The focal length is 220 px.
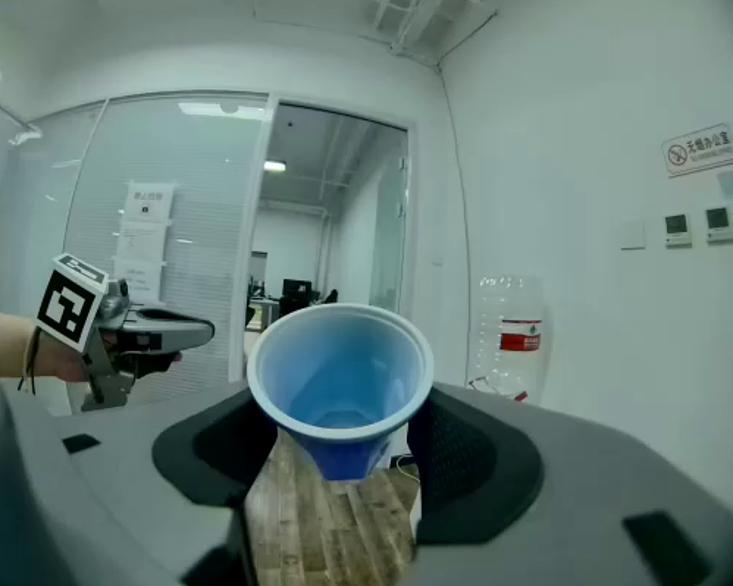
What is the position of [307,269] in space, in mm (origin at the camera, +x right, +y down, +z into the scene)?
(-1265, -501, 4639)

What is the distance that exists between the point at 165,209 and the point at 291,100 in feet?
3.27

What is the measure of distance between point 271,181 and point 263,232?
110.4cm

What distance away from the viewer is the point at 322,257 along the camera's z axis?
469.7 centimetres

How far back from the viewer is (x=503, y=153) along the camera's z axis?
917mm

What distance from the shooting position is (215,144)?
0.91 metres

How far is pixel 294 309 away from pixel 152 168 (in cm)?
309.3

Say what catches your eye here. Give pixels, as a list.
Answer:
- cup (340, 384)

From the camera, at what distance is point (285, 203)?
4447 millimetres

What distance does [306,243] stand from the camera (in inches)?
180.13

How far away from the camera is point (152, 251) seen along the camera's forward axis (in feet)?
2.75

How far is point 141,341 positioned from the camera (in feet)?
0.53

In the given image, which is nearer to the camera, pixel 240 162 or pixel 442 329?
pixel 240 162

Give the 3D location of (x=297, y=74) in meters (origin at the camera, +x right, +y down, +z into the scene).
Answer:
(-0.417, -1.430, 1.006)

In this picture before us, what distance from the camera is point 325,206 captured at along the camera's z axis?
179.12 inches

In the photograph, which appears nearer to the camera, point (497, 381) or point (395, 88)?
point (497, 381)

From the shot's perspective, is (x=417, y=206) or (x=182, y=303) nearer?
(x=182, y=303)

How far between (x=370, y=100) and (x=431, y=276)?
1.25 metres
